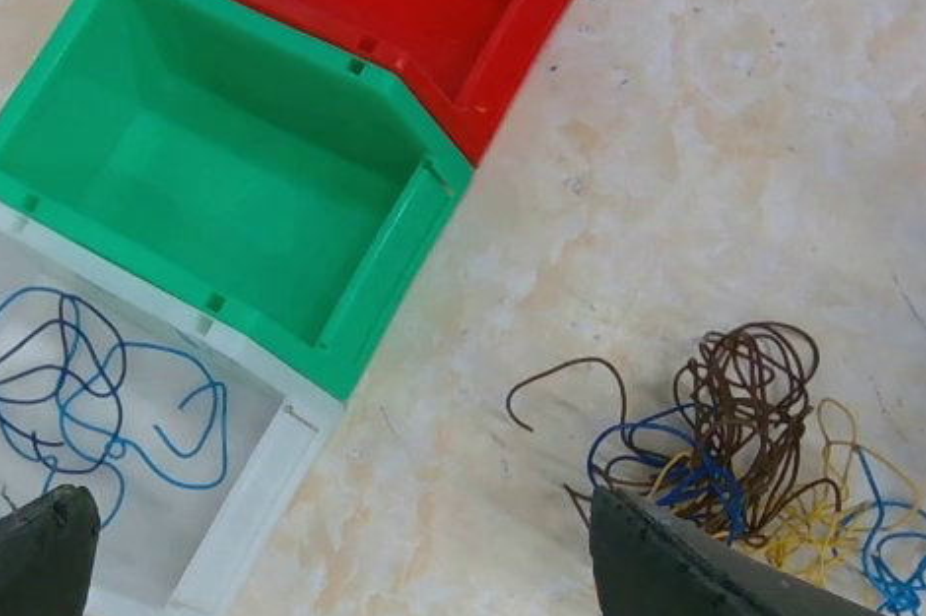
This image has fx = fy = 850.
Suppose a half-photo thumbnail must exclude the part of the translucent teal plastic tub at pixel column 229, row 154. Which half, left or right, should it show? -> right
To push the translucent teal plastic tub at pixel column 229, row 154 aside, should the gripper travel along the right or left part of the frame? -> left
